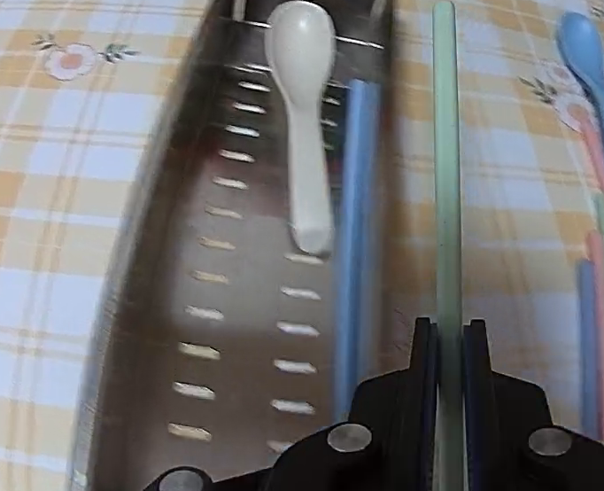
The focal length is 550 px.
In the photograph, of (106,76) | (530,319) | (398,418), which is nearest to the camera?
(398,418)

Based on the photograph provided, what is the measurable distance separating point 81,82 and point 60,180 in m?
0.064

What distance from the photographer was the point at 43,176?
238mm

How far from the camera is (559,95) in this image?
12.36 inches

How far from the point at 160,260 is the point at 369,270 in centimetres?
8.7

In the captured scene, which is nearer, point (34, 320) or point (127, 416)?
point (127, 416)

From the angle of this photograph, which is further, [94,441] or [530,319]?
[530,319]

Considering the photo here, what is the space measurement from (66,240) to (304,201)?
0.107 meters

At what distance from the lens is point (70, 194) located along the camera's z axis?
0.236 meters

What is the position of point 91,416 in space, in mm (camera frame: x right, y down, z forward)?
(-65, 51, 151)

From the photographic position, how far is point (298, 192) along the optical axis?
0.757 feet

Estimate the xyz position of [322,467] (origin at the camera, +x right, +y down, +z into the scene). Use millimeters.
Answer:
(2, 33, 78)

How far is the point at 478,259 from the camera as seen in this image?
24.2 centimetres

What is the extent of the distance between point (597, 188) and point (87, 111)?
0.282m

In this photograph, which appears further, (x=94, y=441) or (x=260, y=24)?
(x=260, y=24)

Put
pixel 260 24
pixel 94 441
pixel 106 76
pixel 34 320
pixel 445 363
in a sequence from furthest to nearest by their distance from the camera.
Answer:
pixel 260 24 → pixel 106 76 → pixel 34 320 → pixel 94 441 → pixel 445 363

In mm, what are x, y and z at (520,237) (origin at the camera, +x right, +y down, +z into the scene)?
(106, -3, 251)

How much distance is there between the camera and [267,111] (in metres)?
0.274

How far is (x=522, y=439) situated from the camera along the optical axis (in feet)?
0.262

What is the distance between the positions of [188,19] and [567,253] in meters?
0.252

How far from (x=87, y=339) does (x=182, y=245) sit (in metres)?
0.058

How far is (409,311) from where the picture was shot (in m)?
0.225

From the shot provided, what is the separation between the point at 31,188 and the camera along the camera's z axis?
234mm
